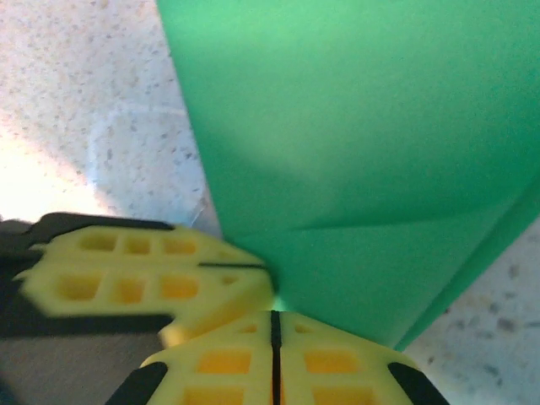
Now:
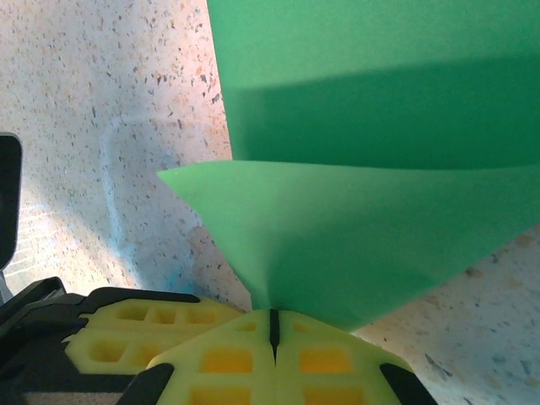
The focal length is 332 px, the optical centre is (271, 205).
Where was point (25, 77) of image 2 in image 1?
[35, 91]
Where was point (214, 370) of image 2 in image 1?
on the gripper
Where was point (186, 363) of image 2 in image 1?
on the gripper
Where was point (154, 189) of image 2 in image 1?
hidden
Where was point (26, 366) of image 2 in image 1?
out of view
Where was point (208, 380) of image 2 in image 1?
on the gripper
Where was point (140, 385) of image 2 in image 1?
on the gripper
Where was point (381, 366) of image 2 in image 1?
on the gripper
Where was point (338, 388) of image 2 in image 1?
on the gripper
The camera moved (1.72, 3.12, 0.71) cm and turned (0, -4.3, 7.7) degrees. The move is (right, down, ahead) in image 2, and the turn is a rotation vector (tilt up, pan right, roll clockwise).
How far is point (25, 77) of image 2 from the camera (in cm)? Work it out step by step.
In image 1: (35, 91)
Lens distortion: small
Without the rotation = (35, 91) rotated by (0, 4.3, -7.7) degrees = (58, 126)
Disparity in y = 126 - 77 = 49 px
Pixels from centre = 126 - 205 = -79 px
Depth = (focal length * move down - pixels from centre * move ahead) / disparity = (332 * 3.12 - (-79) * 0.71) / 49 = (1035.84 - (-56.09)) / 49 = 1091.93 / 49 = 22.3 cm
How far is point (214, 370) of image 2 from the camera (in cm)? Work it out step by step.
In image 1: it moves with the camera, so can't triangulate
Depth by eye ≈ 7.1 cm
